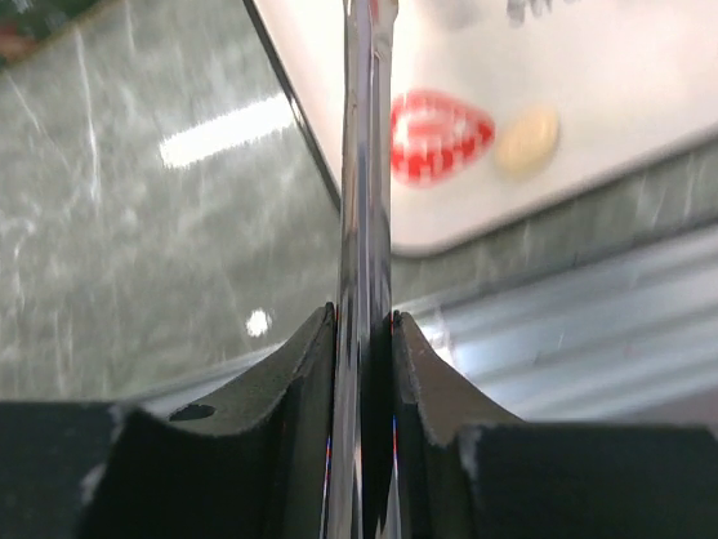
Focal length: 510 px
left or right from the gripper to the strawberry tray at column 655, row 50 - right
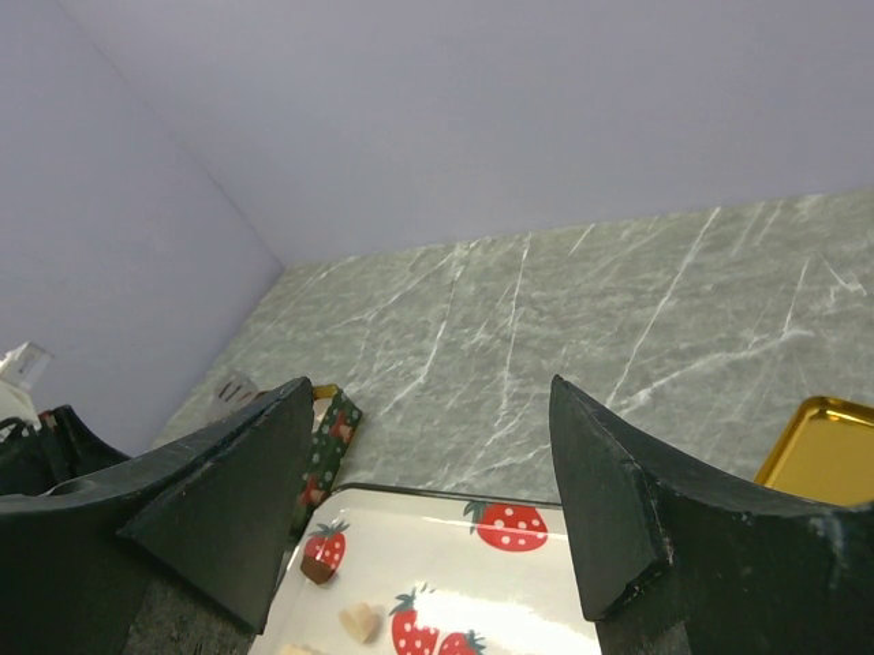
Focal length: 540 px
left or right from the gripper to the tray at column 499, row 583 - right
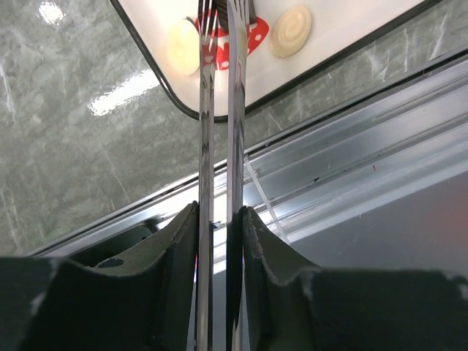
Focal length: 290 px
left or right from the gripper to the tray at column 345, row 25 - right
